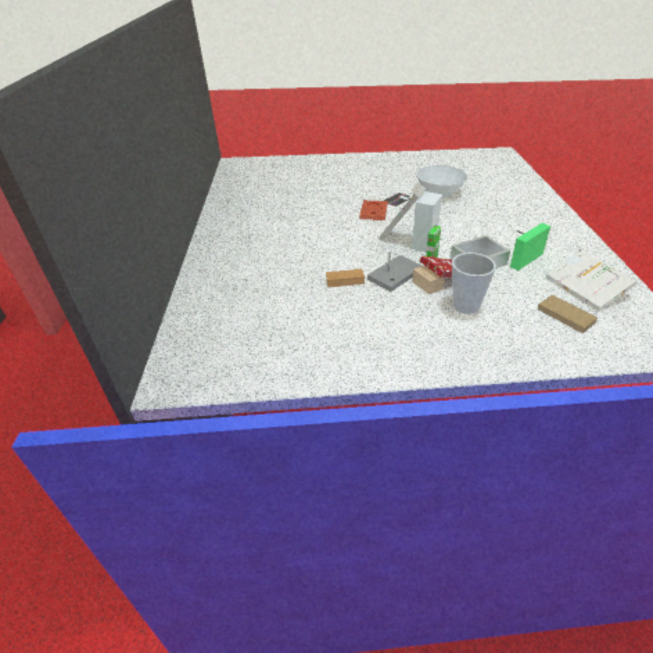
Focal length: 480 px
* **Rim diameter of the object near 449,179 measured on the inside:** 147 millimetres
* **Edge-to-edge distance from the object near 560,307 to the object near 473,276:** 115 millimetres
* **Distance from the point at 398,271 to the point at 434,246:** 103 millimetres
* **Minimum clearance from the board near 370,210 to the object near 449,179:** 113 millimetres
